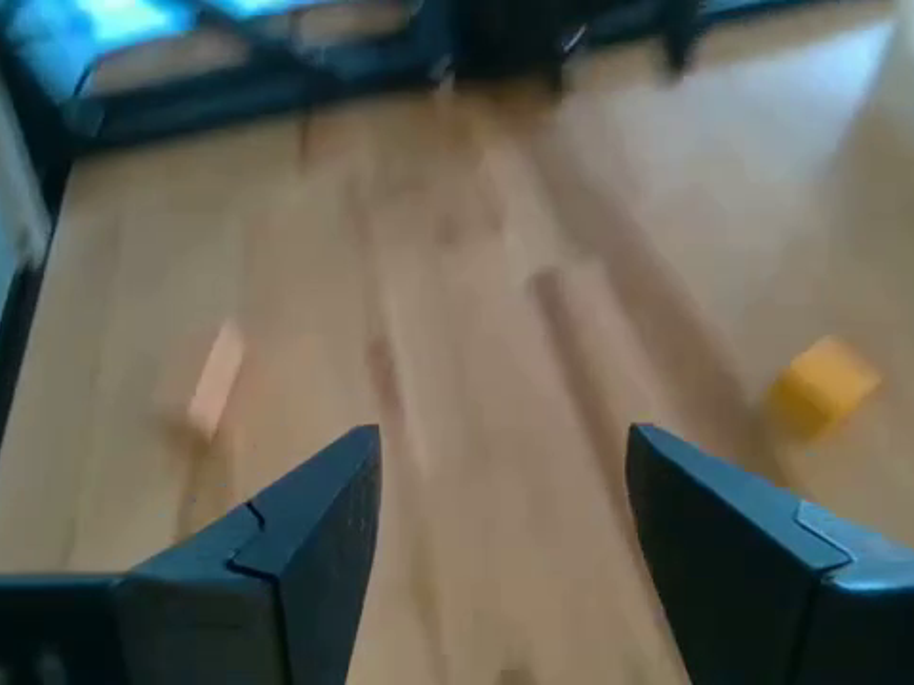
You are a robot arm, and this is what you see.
**You're trying to reach the small orange cube seen at (827,381). Move left or right?**
Right.

**Robot, how far forward along the gripper's axis is the small orange cube seen at (827,381) from your fingertips?**
About 17cm.

